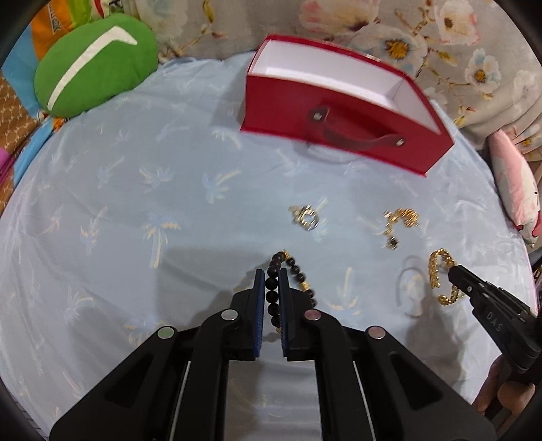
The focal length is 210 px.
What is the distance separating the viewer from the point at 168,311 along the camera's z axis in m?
0.142

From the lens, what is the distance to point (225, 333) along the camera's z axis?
0.218ft

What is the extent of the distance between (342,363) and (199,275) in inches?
5.54

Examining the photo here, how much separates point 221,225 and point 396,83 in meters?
0.501

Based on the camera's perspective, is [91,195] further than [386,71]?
No

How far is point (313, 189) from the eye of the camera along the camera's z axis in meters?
0.232

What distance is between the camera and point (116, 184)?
7.90 inches

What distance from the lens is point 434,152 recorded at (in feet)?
0.807

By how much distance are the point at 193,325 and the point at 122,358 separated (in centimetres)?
7.7

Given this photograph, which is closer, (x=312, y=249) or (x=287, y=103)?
(x=312, y=249)

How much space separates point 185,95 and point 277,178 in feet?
0.873

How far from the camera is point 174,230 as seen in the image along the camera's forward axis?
0.597 ft

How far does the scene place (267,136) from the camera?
0.276 meters

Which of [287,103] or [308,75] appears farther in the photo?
[308,75]

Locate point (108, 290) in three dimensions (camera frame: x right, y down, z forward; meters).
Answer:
(-0.147, 0.064, 0.138)

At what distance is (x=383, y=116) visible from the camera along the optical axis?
0.722 ft

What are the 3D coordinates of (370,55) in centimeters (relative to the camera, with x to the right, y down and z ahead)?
(26.0, -43.1, 37.0)
